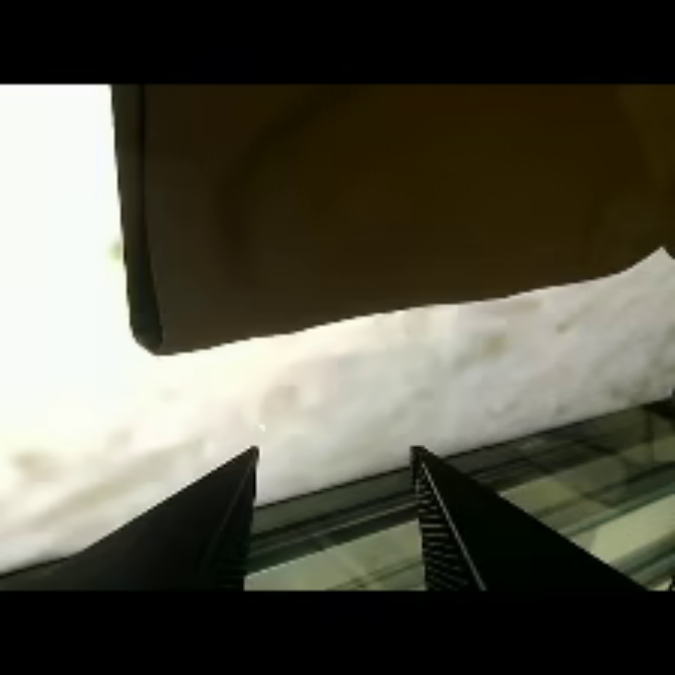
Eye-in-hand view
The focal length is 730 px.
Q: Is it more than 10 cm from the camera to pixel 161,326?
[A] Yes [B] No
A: A
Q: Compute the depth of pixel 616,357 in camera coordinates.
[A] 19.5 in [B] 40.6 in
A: A
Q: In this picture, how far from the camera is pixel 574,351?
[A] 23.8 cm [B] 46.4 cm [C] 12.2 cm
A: B
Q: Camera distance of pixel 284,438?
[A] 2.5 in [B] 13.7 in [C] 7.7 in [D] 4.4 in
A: B
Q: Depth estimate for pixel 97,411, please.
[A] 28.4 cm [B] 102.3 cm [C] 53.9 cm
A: A
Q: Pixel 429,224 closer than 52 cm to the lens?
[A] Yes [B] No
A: A
